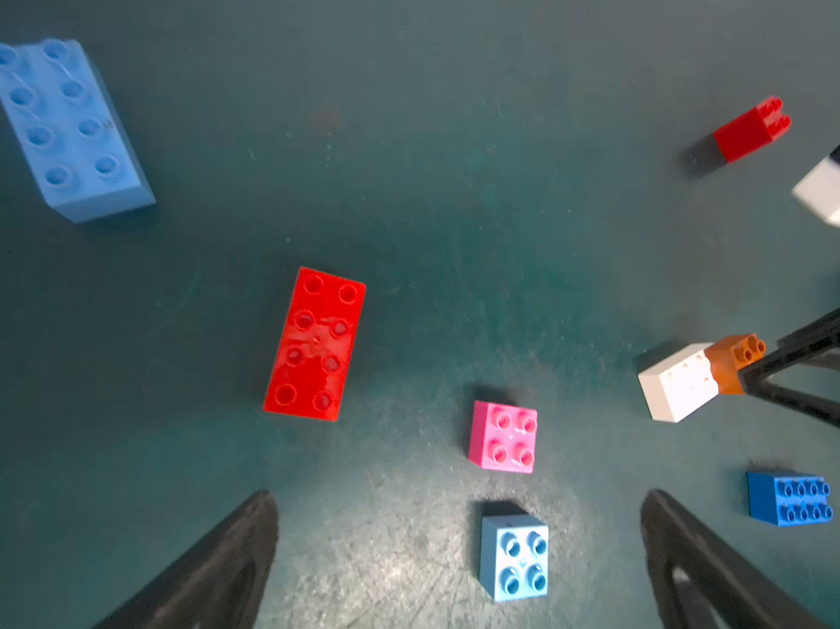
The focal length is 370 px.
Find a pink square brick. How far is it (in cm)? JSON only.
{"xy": [505, 425], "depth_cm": 19.3}
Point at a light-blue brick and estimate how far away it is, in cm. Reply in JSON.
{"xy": [513, 569], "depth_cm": 18.7}
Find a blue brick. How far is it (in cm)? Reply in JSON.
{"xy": [48, 82], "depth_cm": 14.9}
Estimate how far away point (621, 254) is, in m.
0.271
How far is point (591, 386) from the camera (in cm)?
24.4
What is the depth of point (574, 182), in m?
0.265
